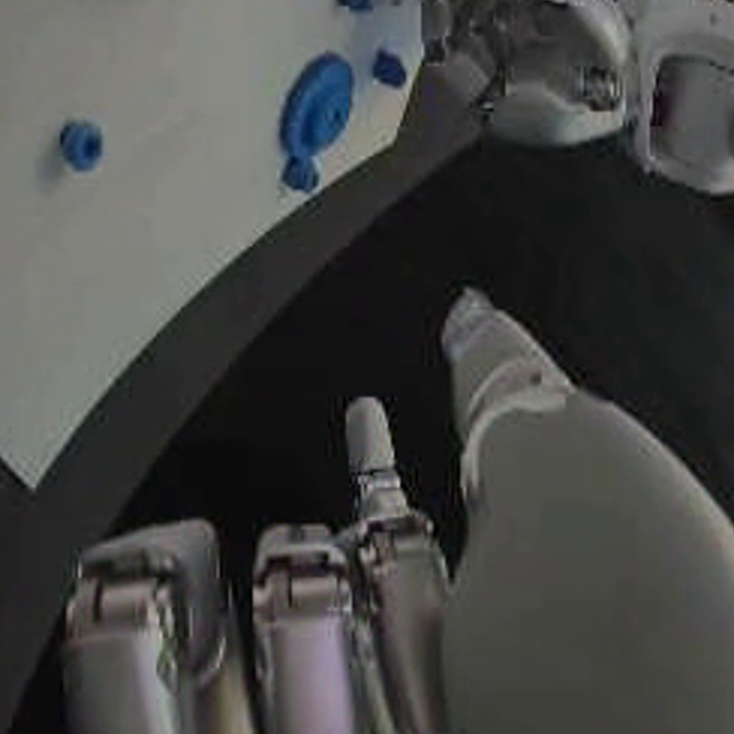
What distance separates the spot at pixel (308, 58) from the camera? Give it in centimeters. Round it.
24 cm
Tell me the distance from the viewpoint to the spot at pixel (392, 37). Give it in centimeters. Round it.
30 cm
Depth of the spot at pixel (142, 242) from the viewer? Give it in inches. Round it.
8 in
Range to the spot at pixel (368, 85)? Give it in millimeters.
321 mm
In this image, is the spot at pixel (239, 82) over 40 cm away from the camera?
no
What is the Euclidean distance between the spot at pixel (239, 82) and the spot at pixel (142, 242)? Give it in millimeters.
82 mm
